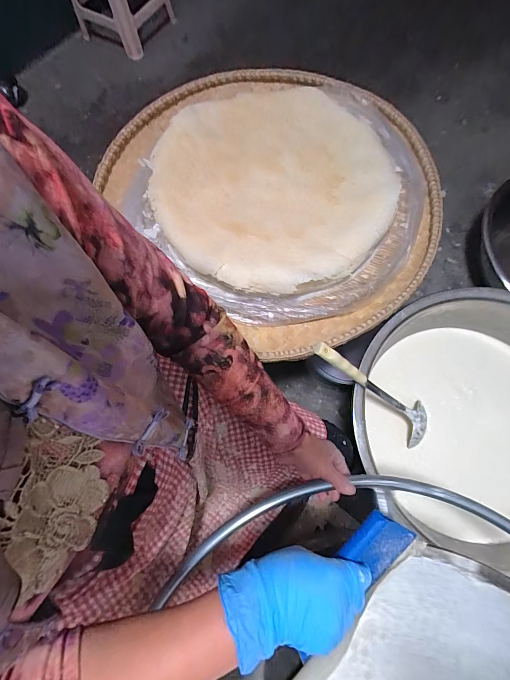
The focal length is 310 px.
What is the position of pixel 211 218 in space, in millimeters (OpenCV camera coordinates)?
(-95, -262, 679)

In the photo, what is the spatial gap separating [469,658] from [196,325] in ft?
1.608

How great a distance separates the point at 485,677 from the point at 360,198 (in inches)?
28.59

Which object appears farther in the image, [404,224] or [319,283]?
[404,224]

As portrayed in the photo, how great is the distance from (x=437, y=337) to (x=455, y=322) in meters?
0.057

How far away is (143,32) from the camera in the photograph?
185.0 centimetres

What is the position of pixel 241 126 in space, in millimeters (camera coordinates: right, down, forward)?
(-32, -509, 748)

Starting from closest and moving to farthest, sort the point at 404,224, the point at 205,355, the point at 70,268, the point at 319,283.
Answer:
the point at 70,268, the point at 205,355, the point at 319,283, the point at 404,224

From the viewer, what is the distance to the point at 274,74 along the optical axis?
2.738ft

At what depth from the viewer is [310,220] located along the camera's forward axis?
2.149 feet

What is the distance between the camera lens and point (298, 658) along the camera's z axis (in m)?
0.356

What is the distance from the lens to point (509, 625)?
36.6 cm

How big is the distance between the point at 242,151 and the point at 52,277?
0.697 metres

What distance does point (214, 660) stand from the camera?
9.84 inches

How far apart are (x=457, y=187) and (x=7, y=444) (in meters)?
1.399

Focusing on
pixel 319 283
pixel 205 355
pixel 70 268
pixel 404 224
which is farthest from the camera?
pixel 404 224

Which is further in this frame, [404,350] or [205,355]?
[404,350]

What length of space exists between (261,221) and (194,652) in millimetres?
649

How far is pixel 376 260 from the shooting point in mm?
674

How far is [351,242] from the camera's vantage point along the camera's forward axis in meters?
0.622

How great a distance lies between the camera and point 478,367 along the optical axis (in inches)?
28.55

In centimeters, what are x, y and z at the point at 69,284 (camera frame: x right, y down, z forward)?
(-11.8, -3.5, 20.0)

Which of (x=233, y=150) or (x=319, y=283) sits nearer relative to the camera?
(x=319, y=283)
